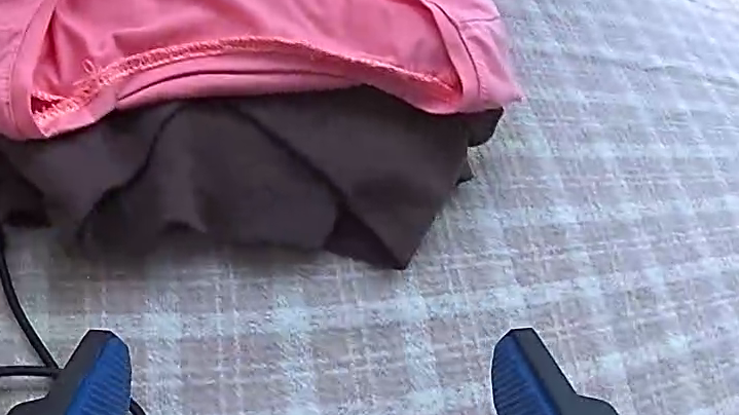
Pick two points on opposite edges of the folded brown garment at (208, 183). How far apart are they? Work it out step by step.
Physical span ≈ 5.2 cm
Opposite edges: (205, 241), (214, 97)
Span in the image = sqrt((214 - 205)^2 + (241 - 97)^2) = 144 px
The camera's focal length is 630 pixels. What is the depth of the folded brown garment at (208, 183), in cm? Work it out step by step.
Depth = focal length * physical span / span in the image = 630 * 5.2 / 144 = 22.8 cm
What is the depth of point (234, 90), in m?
0.225
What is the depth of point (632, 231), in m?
0.283
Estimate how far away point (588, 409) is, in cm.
8.3
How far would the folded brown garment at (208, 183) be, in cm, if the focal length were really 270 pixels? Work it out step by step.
Depth = focal length * physical span / span in the image = 270 * 5.2 / 144 = 9.8 cm
